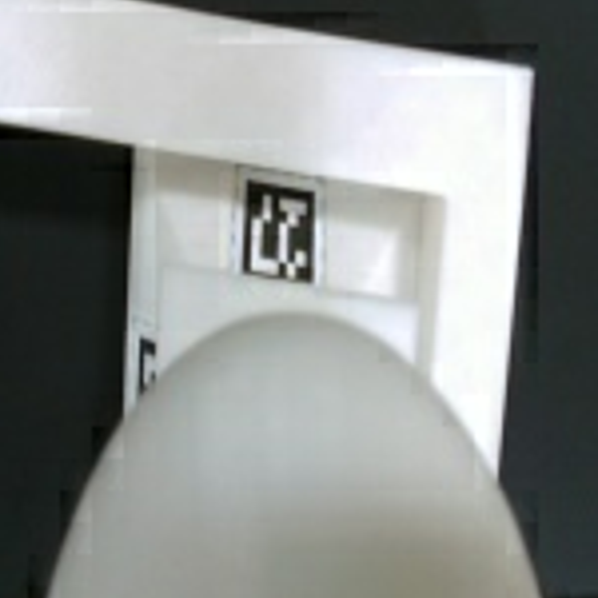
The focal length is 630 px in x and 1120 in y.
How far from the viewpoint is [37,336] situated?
0.19 metres

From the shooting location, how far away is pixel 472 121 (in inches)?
6.46

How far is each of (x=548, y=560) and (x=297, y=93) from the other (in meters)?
0.12

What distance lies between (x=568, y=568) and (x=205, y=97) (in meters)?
0.15

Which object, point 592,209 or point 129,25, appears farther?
point 592,209

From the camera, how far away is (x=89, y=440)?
197 mm

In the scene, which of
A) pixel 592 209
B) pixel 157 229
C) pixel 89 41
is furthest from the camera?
pixel 592 209

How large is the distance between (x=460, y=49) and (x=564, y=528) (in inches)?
3.70

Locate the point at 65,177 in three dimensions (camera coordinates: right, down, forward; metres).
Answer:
(-0.071, -0.021, 0.187)

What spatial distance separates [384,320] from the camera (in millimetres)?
178

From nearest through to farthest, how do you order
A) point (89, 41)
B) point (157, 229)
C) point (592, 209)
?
point (89, 41)
point (157, 229)
point (592, 209)

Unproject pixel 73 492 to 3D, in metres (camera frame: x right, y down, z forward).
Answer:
(-0.072, 0.035, 0.199)

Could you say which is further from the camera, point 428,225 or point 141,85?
point 428,225

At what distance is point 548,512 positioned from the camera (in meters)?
0.21

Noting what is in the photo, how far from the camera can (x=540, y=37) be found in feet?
0.63

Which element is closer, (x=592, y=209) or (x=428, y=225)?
(x=428, y=225)

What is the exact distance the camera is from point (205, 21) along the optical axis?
0.512 ft

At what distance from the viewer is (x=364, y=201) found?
0.595 feet

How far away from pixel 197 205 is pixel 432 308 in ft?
0.22

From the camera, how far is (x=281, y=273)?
180 millimetres

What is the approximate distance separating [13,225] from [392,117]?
11.5cm

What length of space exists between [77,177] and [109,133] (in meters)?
0.04

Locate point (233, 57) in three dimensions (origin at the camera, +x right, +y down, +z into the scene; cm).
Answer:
(-1.7, -3.4, 15.8)
